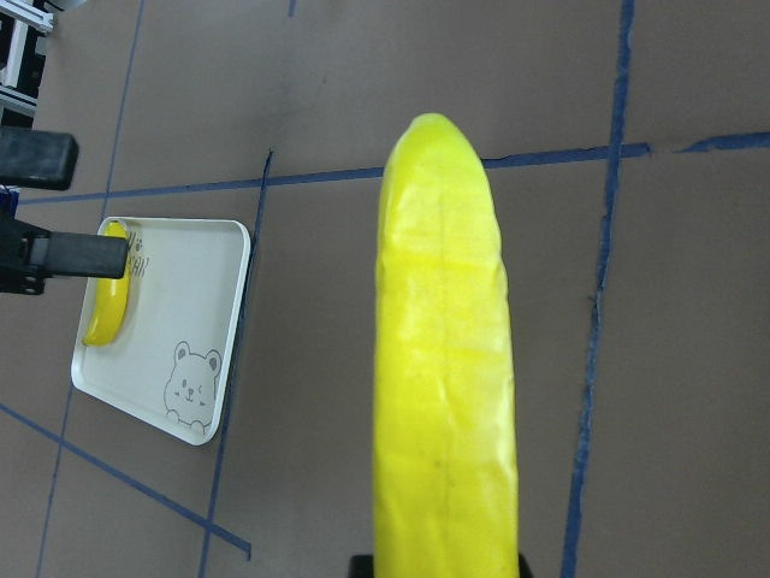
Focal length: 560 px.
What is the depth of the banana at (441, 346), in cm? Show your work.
True size ≈ 3.2 cm
Edge pixels: (375, 347), (510, 345)
Apparent size = sqrt((510 - 375)^2 + (347 - 345)^2) = 135 px
Depth = focal length * true size / apparent size = 560 * 3.2 / 135 = 13.3 cm
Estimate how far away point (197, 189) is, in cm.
74.5
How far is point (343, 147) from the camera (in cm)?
58.6
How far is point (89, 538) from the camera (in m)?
0.78
